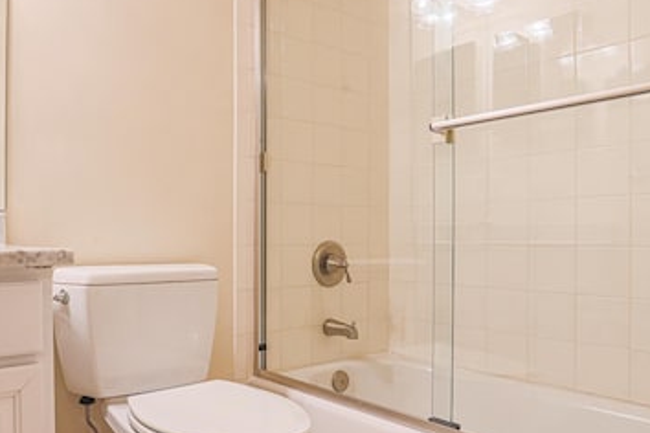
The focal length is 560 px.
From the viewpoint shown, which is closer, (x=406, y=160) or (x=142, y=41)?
(x=142, y=41)

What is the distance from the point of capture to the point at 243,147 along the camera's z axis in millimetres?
1914

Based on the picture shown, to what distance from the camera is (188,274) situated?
1465 millimetres

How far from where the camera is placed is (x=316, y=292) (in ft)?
6.43

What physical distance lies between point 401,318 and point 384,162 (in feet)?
1.78

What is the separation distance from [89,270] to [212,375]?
0.66m

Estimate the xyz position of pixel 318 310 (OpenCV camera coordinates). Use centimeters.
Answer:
(-3, 33, 194)

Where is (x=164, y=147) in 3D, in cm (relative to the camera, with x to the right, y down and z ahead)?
(-50, -21, 171)

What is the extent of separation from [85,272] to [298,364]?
829mm

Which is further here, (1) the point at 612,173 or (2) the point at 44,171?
(1) the point at 612,173

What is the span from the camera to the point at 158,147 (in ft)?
5.56

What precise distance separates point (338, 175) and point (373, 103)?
0.29 meters

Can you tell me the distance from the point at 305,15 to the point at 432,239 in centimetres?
89

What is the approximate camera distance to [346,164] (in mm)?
2009

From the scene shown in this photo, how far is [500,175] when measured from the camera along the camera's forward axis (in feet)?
6.53

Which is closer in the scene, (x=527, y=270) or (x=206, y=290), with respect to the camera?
(x=206, y=290)

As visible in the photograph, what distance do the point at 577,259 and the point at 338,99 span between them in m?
0.91

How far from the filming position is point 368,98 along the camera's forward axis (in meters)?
2.05

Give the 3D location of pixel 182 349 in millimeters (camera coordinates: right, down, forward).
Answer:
(-381, 357, 1446)

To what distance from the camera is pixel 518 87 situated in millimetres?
1913

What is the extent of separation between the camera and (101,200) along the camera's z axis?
1550 millimetres
